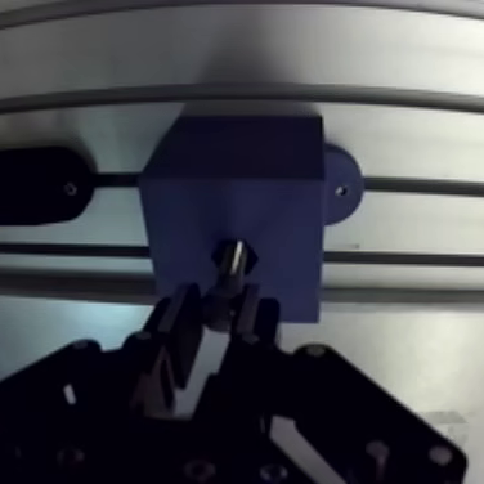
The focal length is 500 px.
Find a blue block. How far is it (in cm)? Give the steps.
Pixel: (231, 176)
Edge pixels: (146, 219), (323, 219)
Size in pixels = 323 - 146 = 177 px
Physical size ≈ 7.3 cm
Depth = focal length × physical size / size in pixels = 500 × 7.3 / 177 = 20.6 cm
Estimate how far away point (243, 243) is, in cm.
20.3
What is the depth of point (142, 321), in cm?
30.9
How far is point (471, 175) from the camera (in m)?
0.259
